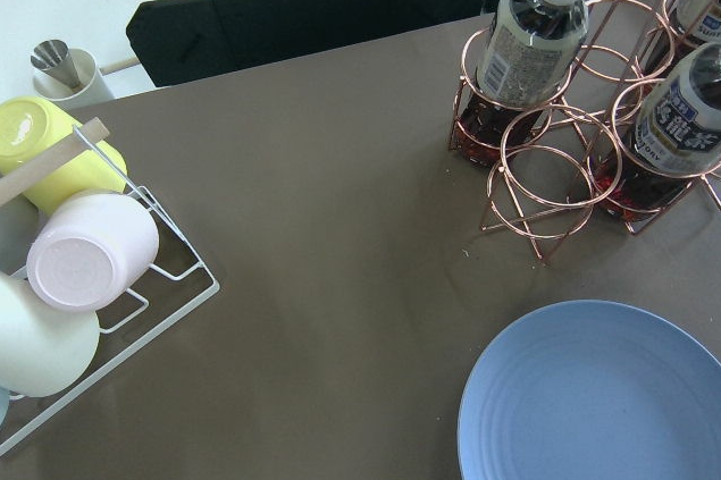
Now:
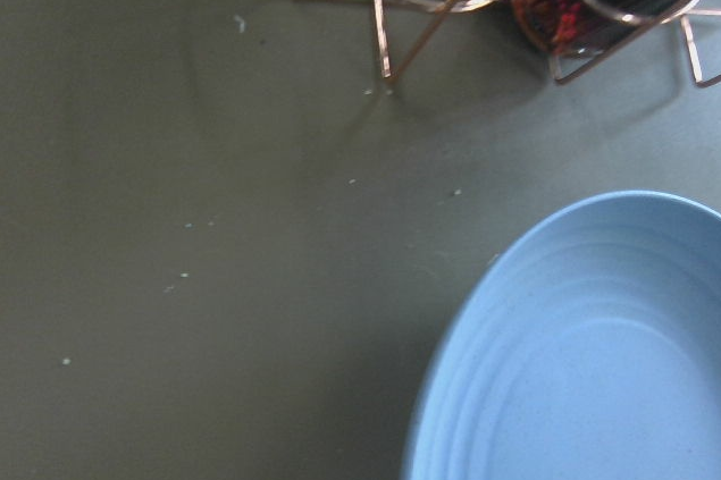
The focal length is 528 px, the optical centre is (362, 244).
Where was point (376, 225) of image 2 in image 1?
[557, 332]
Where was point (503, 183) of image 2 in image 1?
[618, 295]
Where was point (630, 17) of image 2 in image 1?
[655, 208]
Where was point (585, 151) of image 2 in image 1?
[662, 266]
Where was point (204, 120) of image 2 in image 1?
[463, 301]
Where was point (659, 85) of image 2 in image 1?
[698, 216]
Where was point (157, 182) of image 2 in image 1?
[451, 333]
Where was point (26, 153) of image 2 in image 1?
[397, 333]
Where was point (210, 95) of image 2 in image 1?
[462, 289]
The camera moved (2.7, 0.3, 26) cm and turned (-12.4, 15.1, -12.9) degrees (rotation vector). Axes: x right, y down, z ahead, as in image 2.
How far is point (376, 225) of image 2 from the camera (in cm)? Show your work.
Same point in image 1: (557, 332)
Lens distortion: small
With the camera's turn undone = (557, 332) rotated by (12.4, -15.1, 12.9) degrees = (398, 239)
Disparity in x = 398 - 376 = 22 px
Pixels from centre = 398 - 362 = 36 px
Depth = (focal length · move right - pixels from centre · move ahead) / disparity = (528 · 2.7 - 36 · 26) / 22 = (1425.6 - 936) / 22 = 489.6 / 22 = 22.3 cm
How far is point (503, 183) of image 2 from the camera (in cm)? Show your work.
Same point in image 1: (618, 295)
Lens distortion: small
With the camera's turn undone = (618, 295) rotated by (12.4, -15.1, 12.9) degrees = (458, 217)
Disparity in x = 458 - 503 = -45 px
Pixels from centre = 458 - 362 = 96 px
Depth = (focal length · move right - pixels from centre · move ahead) / disparity = (528 · 2.7 - 96 · 26) / (-45) = (1425.6 - 2496) / (-45) = -1070.4 / (-45) = 23.8 cm
